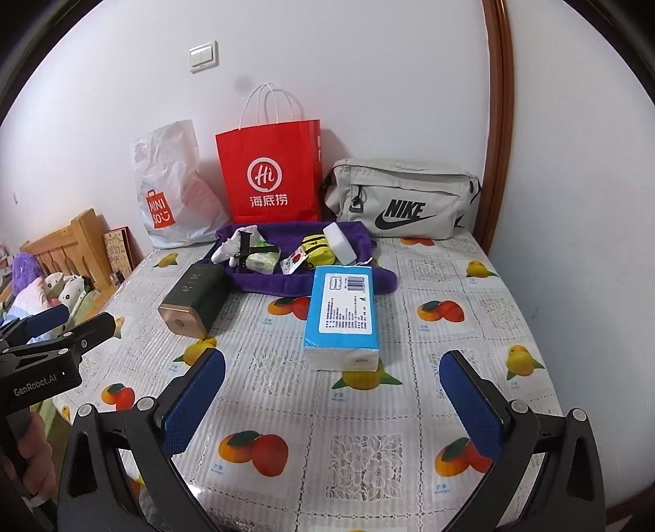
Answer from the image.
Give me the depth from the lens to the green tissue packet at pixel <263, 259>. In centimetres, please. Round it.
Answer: That's 47 centimetres.
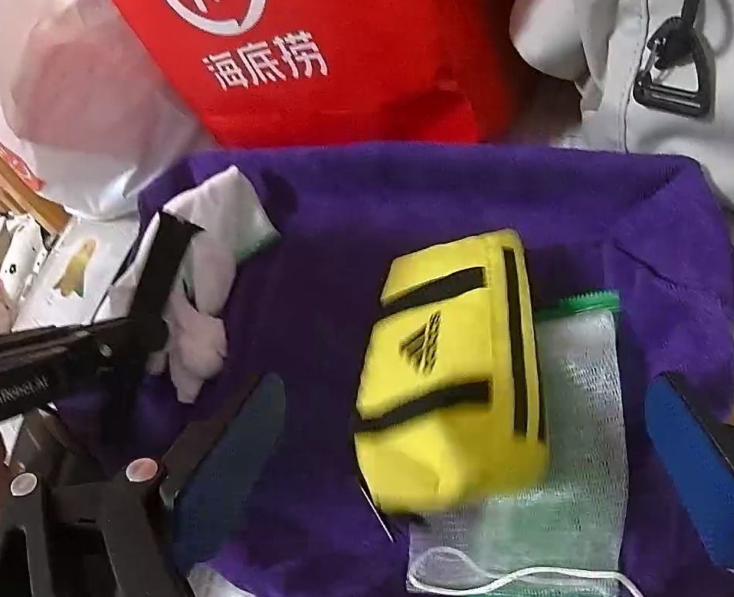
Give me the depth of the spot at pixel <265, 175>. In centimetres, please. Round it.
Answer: That's 29 centimetres.
